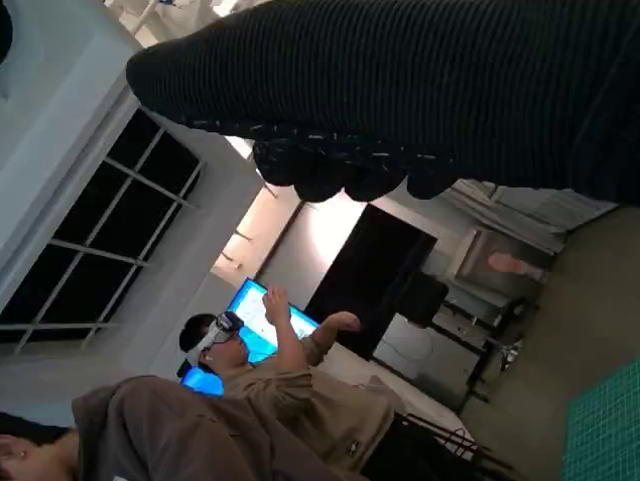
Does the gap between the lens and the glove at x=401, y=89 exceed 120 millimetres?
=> no
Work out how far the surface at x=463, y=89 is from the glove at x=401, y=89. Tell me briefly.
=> roughly 11 millimetres
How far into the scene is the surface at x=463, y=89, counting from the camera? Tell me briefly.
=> Somewhere near 71 millimetres.
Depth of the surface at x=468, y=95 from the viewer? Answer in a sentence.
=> I'd estimate 71 millimetres.
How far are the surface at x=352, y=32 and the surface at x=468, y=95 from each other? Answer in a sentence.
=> It comes to 25 millimetres.
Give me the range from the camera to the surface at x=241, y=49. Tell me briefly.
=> 86 millimetres.
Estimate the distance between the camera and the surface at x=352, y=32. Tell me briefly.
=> Looks like 77 millimetres.
